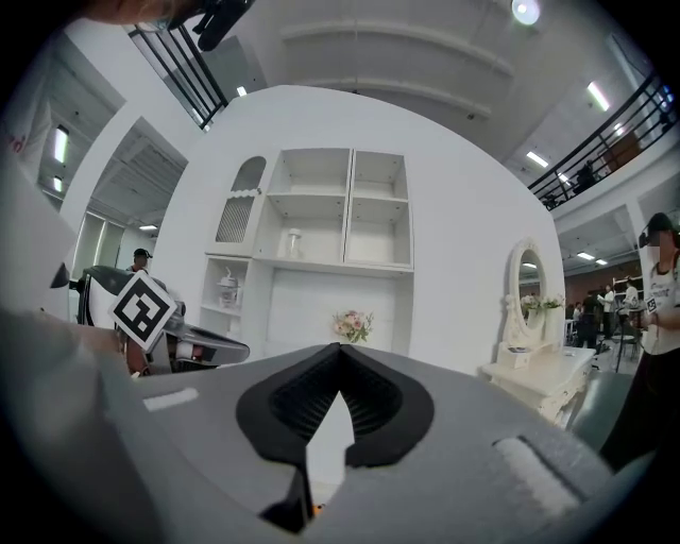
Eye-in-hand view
**Work out which of the point at (224, 305) and the point at (441, 327) is closer to the camera. Reply in plain English.**
Looks like the point at (224, 305).

**Estimate how far from the lens the point at (304, 345) is. Reply in plain English.**
It's about 0.790 m away.

**How far away from the viewer does the point at (381, 326) sit? Reply in plain English.**
It's roughly 0.793 m from the lens.

**Give me the depth of the point at (245, 137). Reply in plain English.**
Depth: 1.072 m.

**Tell me how far into the scene the point at (310, 290) sits, measured from the camera. Reply in plain English.**
About 0.843 m from the camera.

**What depth does the camera see the point at (281, 196) at? Reply in plain English.**
About 0.695 m.

